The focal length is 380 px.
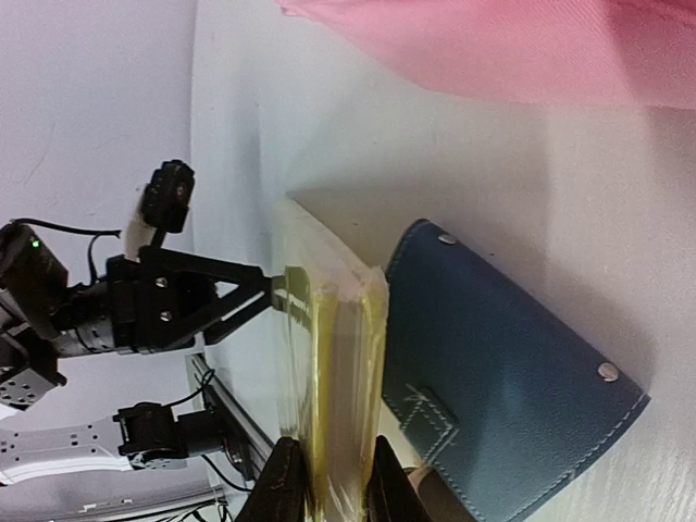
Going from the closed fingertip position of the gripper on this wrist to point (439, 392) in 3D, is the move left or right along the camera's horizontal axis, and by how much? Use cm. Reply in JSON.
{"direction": "right", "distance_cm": 3.4}

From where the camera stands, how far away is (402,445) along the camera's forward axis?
0.165 m

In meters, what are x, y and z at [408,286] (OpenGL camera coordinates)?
(0.026, -0.009, -0.142)

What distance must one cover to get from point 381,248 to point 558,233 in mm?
91

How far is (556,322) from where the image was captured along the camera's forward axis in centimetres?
10.0

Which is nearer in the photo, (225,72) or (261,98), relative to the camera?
(261,98)

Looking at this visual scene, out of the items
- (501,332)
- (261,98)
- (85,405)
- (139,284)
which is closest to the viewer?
(501,332)

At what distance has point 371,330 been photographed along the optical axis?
0.229ft

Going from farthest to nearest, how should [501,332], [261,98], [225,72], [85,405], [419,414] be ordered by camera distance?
1. [85,405]
2. [225,72]
3. [261,98]
4. [419,414]
5. [501,332]

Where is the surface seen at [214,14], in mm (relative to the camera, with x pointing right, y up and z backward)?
(-185, 365, -450)

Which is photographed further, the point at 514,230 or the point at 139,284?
the point at 139,284

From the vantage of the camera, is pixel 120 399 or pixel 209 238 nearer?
pixel 209 238

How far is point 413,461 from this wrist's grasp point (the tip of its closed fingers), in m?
0.079

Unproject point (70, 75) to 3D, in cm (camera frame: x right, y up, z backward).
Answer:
(-48.0, 33.1, -48.9)

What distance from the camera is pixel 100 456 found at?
352 mm

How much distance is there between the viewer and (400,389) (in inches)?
5.79

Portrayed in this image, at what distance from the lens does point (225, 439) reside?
0.449 metres

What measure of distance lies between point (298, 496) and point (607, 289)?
0.097 m

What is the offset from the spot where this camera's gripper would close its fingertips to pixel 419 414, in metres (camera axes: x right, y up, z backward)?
(0.029, -0.009, -0.043)

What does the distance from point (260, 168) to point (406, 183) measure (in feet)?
0.598

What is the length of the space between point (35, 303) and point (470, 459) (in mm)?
273

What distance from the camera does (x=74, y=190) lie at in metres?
0.514

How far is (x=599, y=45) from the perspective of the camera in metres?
0.077

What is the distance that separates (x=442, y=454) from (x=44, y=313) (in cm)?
26.4

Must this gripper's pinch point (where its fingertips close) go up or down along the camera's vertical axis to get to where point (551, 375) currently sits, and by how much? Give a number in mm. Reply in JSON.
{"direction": "up", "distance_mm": 19}

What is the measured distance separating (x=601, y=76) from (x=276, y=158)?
0.770 feet

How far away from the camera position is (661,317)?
0.075m
